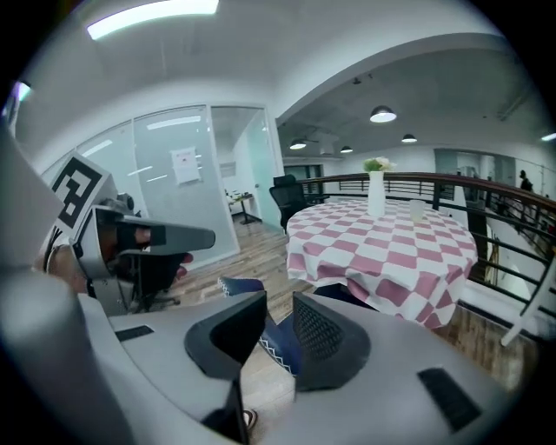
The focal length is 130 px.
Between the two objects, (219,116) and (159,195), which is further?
(219,116)

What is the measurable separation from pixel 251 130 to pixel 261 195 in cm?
135.9

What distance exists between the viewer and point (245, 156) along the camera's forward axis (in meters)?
3.02

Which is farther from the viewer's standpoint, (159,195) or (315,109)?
(315,109)

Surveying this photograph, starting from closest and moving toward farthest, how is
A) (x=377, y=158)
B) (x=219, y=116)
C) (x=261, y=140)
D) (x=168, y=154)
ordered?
(x=377, y=158)
(x=168, y=154)
(x=219, y=116)
(x=261, y=140)

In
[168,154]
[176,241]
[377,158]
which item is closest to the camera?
[176,241]

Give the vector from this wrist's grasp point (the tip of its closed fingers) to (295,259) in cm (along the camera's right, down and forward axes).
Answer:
(7.7, 7.9, 39.6)

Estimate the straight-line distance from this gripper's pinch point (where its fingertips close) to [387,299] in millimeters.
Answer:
357

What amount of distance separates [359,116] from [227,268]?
5.87m

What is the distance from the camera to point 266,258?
1810 millimetres

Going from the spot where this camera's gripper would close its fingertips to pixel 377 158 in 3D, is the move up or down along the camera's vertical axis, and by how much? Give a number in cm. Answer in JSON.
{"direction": "up", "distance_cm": 37.7}

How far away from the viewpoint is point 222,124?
1982 millimetres

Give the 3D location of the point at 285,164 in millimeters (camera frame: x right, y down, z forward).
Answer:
(325, -2647, 5380)

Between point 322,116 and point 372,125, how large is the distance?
1.94m

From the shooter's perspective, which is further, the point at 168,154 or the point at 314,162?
the point at 314,162

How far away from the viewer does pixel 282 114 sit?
5.705 ft

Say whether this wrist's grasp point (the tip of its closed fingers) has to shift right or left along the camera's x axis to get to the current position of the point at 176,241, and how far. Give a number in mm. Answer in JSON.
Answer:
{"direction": "left", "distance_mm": 93}

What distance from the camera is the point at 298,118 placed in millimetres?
3833

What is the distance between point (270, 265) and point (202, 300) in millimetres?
886

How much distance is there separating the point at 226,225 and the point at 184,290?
3.481ft

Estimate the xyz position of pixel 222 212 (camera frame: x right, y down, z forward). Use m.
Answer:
(-0.807, -0.195, 1.840)

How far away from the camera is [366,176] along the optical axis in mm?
1183

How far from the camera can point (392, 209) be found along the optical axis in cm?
66.2

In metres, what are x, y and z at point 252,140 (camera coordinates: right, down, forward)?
(-0.519, -1.740, 2.376)

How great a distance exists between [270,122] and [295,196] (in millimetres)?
1355

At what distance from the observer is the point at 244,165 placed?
322.1 centimetres

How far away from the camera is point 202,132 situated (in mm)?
1439
